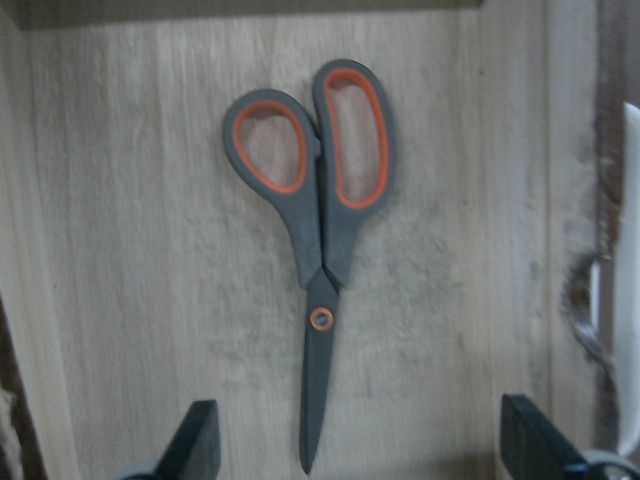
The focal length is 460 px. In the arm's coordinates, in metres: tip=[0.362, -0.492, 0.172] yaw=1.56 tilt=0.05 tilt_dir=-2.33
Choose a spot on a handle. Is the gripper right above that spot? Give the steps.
Handle: at (345, 212)
Spot straight below the gripper: (352, 349)
Error right in the image: about -0.002 m
Error up in the image: about 0.067 m
Image right, in the arm's axes = (cos(yaw), sin(yaw)) = (cos(1.56), sin(1.56)) = (0.011, 1.000)
Image up, in the arm's axes = (-sin(yaw), cos(yaw)) = (-1.000, 0.011)
Move = error right * image right + error up * image up = -0.002 * (0.011, 1.000) + 0.067 * (-1.000, 0.011) = (-0.067, -0.001) m
Goal = tip + move = (0.362, -0.492) + (-0.067, -0.001) = (0.295, -0.493) m
Distance to move = sqrt((-0.067)^2 + (-0.001)^2) = 0.067 m
Lined up (within 0.02 m)? 0.067 >= 0.02, so no
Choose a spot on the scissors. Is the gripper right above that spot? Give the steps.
Scissors: at (323, 217)
Spot straight below the gripper: (352, 349)
Error right in the image: about -0.013 m
Error up in the image: about 0.065 m
Image right, in the arm's axes = (cos(yaw), sin(yaw)) = (cos(1.56), sin(1.56)) = (0.011, 1.000)
Image up, in the arm's axes = (-sin(yaw), cos(yaw)) = (-1.000, 0.011)
Move = error right * image right + error up * image up = -0.013 * (0.011, 1.000) + 0.065 * (-1.000, 0.011) = (-0.065, -0.012) m
Goal = tip + move = (0.362, -0.492) + (-0.065, -0.012) = (0.297, -0.504) m
Distance to move = sqrt((-0.065)^2 + (-0.012)^2) = 0.066 m
Lined up (within 0.02 m)? 0.066 >= 0.02, so no
